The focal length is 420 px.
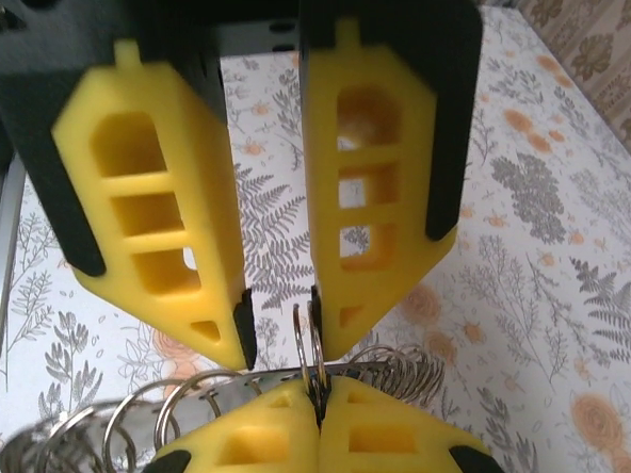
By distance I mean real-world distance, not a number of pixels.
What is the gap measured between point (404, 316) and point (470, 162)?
0.727 ft

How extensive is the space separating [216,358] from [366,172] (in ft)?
0.163

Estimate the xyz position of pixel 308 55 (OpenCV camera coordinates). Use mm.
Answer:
(-1, -27, 63)

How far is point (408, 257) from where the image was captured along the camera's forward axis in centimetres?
8.0

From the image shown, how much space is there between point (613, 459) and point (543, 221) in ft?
0.758

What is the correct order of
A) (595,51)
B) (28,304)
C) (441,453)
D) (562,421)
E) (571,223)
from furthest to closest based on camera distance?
(595,51)
(571,223)
(562,421)
(28,304)
(441,453)

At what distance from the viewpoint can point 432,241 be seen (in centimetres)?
7.9

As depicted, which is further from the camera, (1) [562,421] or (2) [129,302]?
(1) [562,421]

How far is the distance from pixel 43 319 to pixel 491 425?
13.25 inches

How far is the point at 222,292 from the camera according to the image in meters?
0.080

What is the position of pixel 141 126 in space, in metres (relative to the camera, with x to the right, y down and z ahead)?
(-0.029, -0.019, 0.070)

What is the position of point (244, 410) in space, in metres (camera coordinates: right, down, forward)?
(-0.013, 0.032, 0.076)

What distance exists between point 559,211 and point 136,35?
1.649 feet

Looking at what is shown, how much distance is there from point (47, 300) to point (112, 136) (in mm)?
278

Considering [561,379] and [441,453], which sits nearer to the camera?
[441,453]

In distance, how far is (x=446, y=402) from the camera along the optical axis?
31.6 centimetres

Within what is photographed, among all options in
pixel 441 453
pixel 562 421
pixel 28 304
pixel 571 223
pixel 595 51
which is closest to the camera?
pixel 441 453

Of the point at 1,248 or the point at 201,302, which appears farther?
the point at 1,248

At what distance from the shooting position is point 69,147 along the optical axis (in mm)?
66

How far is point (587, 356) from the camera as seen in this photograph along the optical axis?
0.369 metres

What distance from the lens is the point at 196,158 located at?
71mm

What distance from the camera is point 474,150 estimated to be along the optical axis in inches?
19.20

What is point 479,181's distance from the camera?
460mm
